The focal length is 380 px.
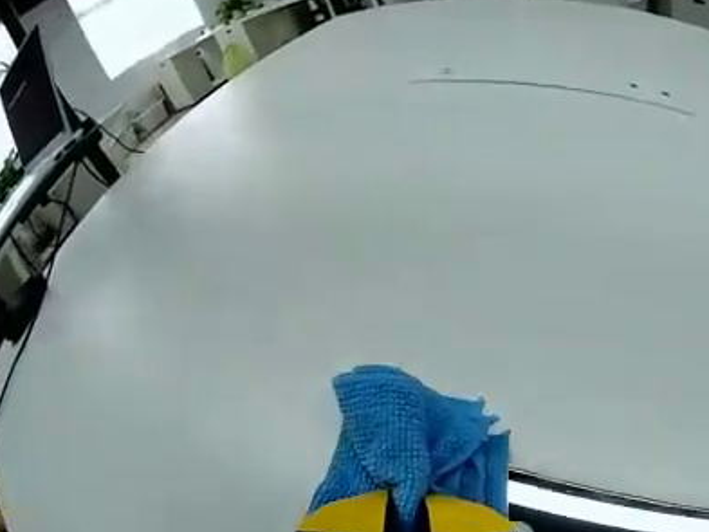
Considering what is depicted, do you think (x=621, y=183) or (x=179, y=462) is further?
(x=621, y=183)

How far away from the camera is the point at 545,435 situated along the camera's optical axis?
12.2 cm

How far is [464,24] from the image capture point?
0.556 metres

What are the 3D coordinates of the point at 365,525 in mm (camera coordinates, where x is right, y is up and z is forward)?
(2, -63, 77)

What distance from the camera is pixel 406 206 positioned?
238mm

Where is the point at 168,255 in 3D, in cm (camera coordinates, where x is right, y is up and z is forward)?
(-16.0, 1.4, 30.1)

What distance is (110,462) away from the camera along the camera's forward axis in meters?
0.178

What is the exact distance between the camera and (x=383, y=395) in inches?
4.49

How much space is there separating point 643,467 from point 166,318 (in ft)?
0.942

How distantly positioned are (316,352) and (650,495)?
0.540 ft

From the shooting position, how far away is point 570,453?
113mm

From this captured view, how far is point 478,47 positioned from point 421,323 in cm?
44.4

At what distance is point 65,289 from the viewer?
365 mm

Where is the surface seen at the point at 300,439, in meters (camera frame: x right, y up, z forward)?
(-0.025, -0.076, 0.155)

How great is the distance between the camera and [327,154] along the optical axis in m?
0.321

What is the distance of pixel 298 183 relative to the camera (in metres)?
0.301

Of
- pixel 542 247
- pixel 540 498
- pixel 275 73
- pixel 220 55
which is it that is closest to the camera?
pixel 540 498

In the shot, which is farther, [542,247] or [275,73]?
[275,73]

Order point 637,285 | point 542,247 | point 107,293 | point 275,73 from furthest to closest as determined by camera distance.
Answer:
point 275,73, point 107,293, point 542,247, point 637,285

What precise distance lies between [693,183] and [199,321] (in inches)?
13.82

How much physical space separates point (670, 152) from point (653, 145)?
1.5 centimetres

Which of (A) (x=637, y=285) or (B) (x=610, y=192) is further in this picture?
(B) (x=610, y=192)
